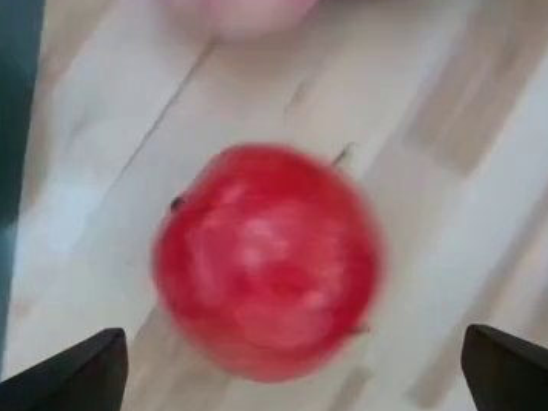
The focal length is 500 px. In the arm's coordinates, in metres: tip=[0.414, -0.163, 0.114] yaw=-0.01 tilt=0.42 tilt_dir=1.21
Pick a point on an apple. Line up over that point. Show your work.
Apple: at (265, 262)
Spot straight below the gripper: (266, 334)
Error right in the image ≈ 0.000 m
Error up in the image ≈ 0.021 m
Image right, in the arm's axes = (cos(yaw), sin(yaw)) = (cos(-0.01), sin(-0.01)) = (1.000, -0.010)
Image up, in the arm's axes = (-sin(yaw), cos(yaw)) = (0.010, 1.000)
Move = error right × image right + error up × image up = 0.000 × (1.000, -0.010) + 0.021 × (0.010, 1.000) = (0.000, 0.021) m
Goal = tip + move = (0.414, -0.163) + (0.000, 0.021) = (0.414, -0.142) m
Length of the move = √(0.000² + 0.021²) = 0.021 m
Lined up to begin with (within 0.02 m)? 0.021 ≥ 0.02, so no
